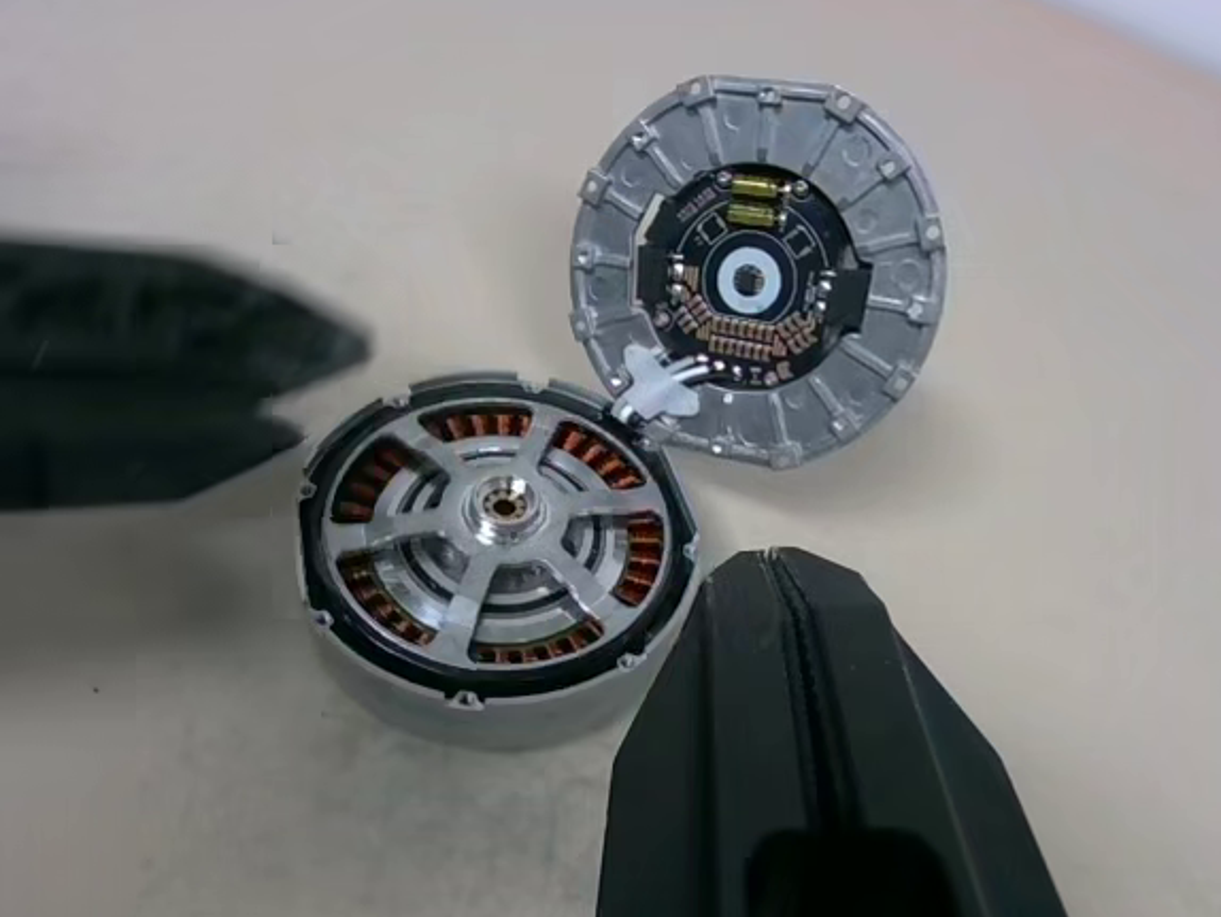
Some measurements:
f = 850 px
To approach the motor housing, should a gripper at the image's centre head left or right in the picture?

left

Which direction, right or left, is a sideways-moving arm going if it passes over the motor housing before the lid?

right

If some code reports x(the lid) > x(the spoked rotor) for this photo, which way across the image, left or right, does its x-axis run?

right

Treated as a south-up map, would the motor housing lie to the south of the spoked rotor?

no

